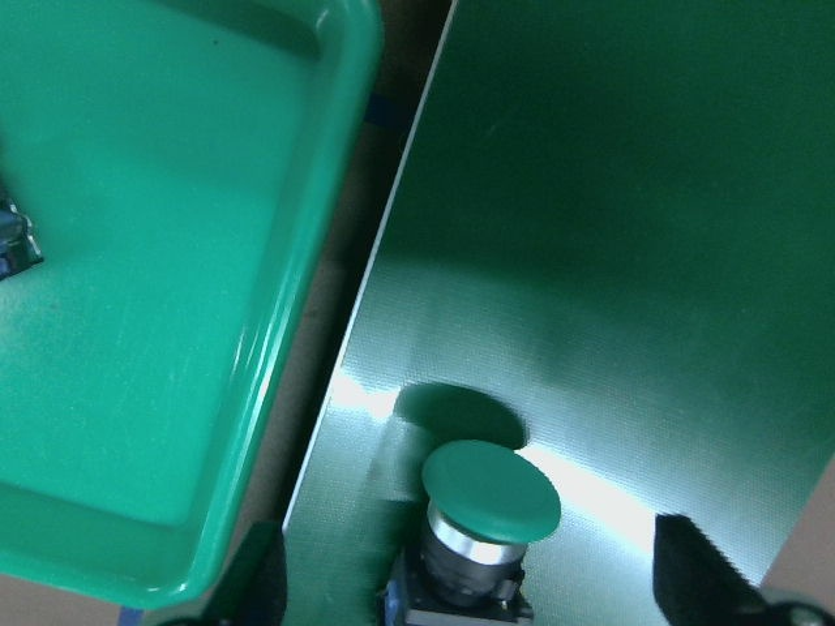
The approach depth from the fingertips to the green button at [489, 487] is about 0.8 centimeters.
